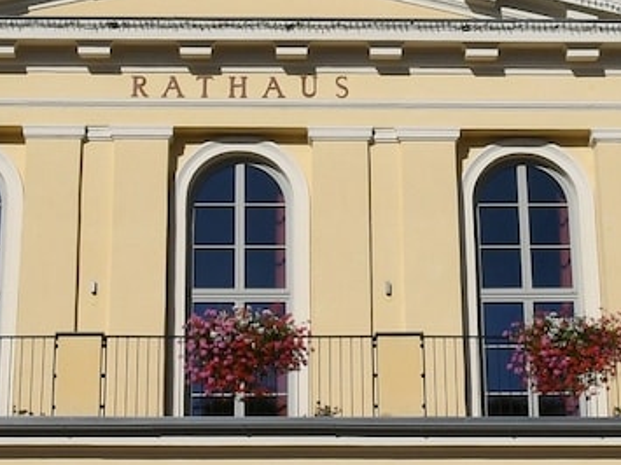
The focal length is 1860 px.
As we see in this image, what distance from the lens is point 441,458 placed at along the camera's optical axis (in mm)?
17654

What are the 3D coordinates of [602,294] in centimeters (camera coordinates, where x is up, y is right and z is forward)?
(-64, 302, 1942)

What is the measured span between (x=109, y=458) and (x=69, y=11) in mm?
5196

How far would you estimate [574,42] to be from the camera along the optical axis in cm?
1983

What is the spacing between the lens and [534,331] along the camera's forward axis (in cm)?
1837

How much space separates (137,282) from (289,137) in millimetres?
2357

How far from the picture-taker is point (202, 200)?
778 inches

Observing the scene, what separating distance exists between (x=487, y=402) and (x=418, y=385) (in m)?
1.19

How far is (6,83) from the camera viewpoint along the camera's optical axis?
1963cm

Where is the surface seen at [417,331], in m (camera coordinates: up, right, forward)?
(-1.00, 1.08, 18.87)

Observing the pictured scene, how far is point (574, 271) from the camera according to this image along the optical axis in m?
19.8

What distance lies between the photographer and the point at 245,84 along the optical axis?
19.8 m

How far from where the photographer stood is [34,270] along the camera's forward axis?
18983 mm

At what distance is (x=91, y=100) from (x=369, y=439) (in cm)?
487

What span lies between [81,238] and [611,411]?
5.65m

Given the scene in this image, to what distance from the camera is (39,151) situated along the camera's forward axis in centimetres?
1942

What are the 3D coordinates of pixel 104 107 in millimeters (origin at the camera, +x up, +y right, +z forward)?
(1326, -2189, 19595)

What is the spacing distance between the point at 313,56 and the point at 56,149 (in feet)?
9.57
